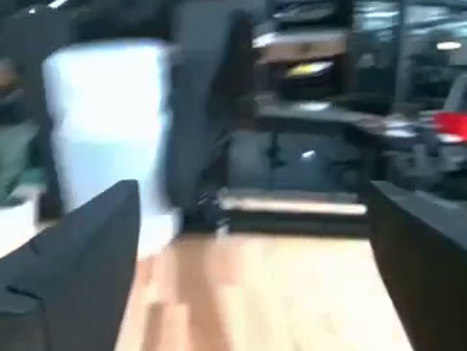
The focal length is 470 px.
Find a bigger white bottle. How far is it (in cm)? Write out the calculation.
Location: (107, 78)
Edge pixels: (55, 153), (163, 147)
Size in pixels = sqrt((163 - 55)**2 + (153 - 147)**2) = 108 px
True size ~ 3.1 cm
Distance = focal length * true size / size in pixels = 470 * 3.1 / 108 = 13.5 cm
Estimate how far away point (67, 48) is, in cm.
17.8
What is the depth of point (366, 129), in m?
2.624
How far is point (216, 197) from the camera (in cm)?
82.6
